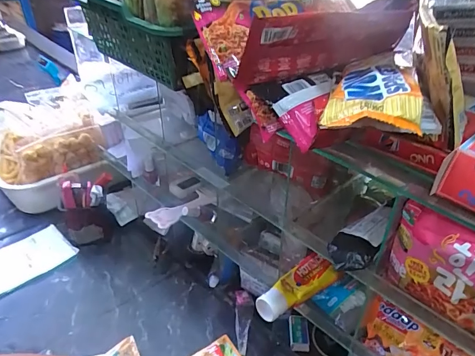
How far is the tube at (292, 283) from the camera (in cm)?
50.7
